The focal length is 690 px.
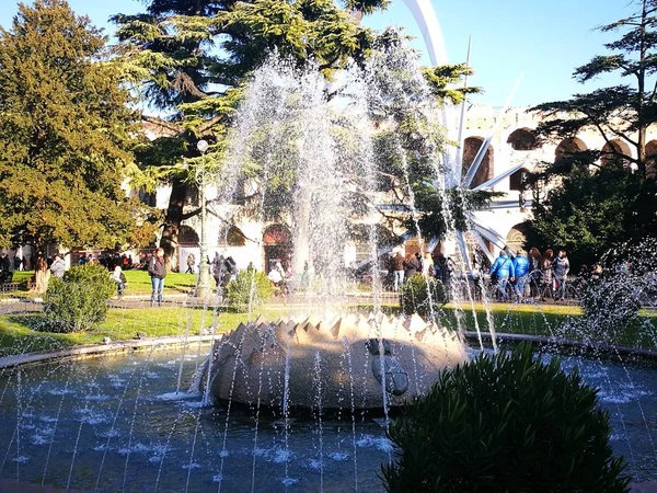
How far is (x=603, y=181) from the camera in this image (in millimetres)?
24812

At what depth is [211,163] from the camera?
2408cm

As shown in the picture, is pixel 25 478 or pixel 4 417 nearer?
pixel 25 478

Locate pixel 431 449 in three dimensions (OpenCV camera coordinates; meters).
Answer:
(0.40, 0.78, 2.68)

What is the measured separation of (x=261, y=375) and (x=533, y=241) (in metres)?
22.6

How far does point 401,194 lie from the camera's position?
1104 inches

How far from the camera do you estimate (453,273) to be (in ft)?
75.5

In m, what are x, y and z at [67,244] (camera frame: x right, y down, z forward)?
(-7.90, -0.05, 21.00)

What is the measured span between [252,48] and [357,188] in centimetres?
735

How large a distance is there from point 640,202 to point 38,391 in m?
21.6

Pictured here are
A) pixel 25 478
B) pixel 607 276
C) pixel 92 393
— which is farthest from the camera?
pixel 607 276

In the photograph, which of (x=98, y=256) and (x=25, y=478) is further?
(x=98, y=256)

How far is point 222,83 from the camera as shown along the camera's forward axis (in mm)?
27922

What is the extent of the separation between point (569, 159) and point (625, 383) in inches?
831

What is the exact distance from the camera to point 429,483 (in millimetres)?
2668

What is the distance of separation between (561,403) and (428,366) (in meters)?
3.34

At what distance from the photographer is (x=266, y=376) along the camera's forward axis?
19.5ft

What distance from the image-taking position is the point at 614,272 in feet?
56.0

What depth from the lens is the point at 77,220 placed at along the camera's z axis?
20.9m

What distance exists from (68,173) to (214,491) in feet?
61.6

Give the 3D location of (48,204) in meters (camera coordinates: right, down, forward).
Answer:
(-8.41, -1.27, 20.84)

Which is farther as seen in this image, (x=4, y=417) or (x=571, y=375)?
(x=4, y=417)

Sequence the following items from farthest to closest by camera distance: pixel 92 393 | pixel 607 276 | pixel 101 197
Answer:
pixel 101 197 > pixel 607 276 > pixel 92 393
